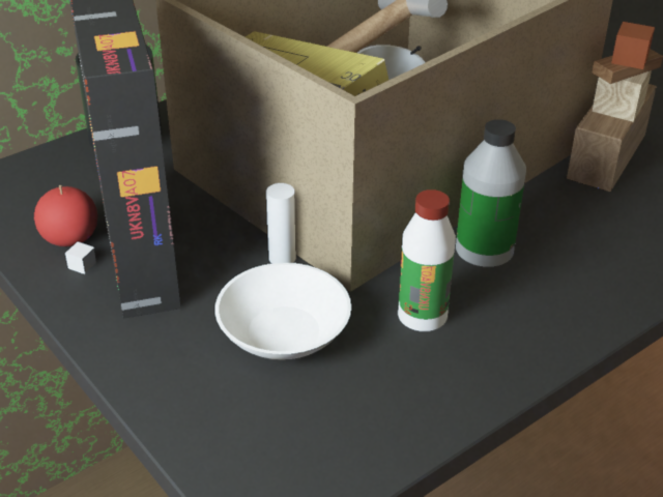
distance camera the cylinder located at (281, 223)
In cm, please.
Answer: 103.6 cm
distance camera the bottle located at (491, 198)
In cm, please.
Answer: 101.9 cm
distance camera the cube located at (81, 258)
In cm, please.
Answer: 104.8 cm
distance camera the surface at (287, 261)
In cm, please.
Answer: 106.9 cm
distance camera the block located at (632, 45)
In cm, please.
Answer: 111.9 cm
